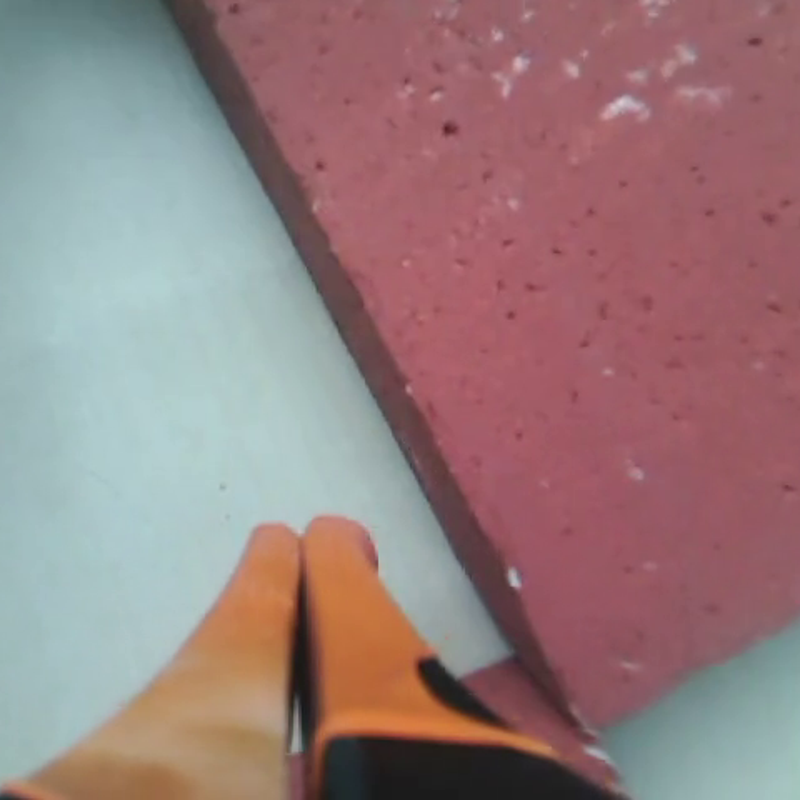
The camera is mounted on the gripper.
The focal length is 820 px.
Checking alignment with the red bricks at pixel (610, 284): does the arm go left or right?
Aligning the TCP with the red bricks at pixel (610, 284) requires a shift to the right.
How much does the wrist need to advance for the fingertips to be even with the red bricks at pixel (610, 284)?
The fingertips would draw level with the red bricks at pixel (610, 284) after a forward move of 2.7 cm.
